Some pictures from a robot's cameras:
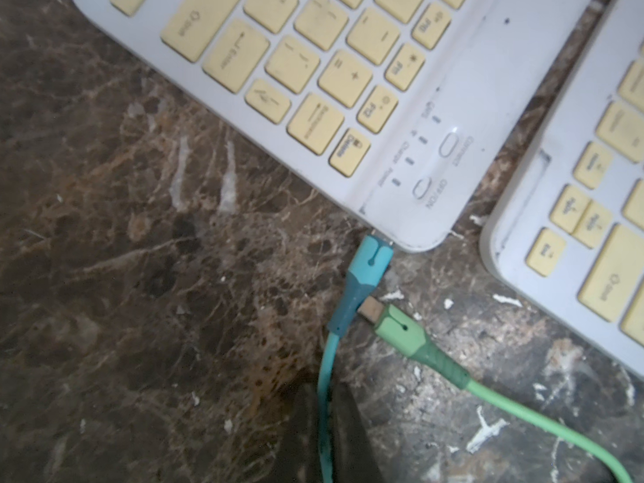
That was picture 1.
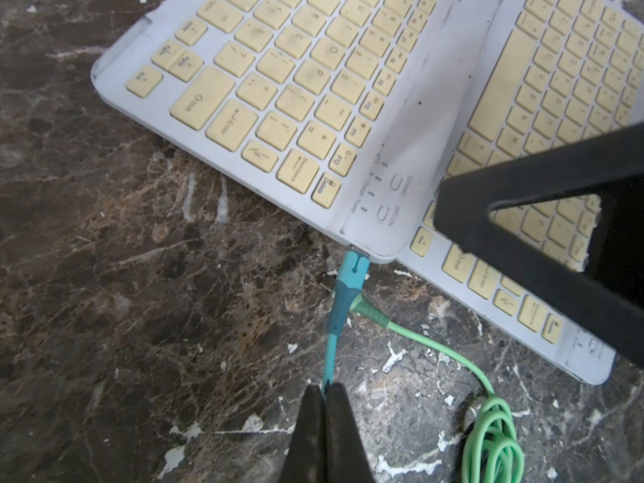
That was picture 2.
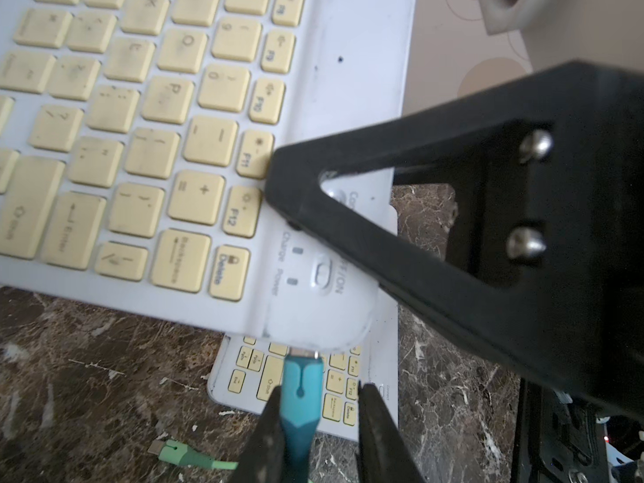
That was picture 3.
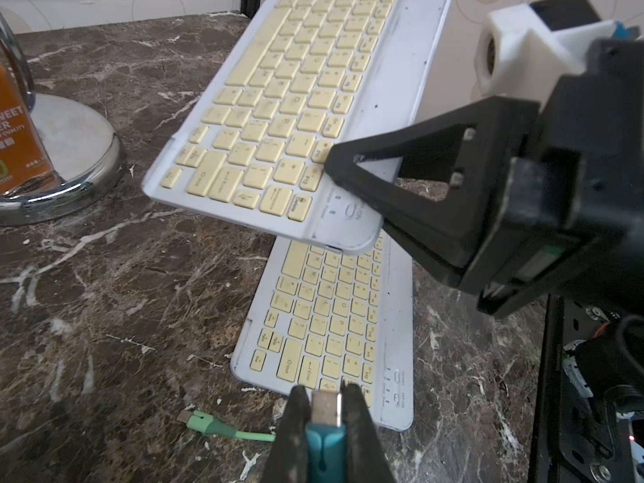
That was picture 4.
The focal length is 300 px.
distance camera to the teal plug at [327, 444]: 7cm
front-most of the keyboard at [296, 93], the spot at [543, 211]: The spot at [543, 211]
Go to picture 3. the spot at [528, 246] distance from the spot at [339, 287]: 4cm
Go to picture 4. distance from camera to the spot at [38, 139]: 22cm
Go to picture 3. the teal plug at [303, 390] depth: 8cm
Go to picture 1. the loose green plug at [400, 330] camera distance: 9cm
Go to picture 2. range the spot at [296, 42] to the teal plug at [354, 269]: 11cm
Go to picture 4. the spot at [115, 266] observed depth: 24cm
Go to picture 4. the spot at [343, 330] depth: 26cm
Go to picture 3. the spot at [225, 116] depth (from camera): 9cm
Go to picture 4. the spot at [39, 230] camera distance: 24cm
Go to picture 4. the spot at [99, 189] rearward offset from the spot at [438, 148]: 13cm
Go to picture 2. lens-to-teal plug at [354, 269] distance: 12cm
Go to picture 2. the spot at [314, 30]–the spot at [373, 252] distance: 11cm
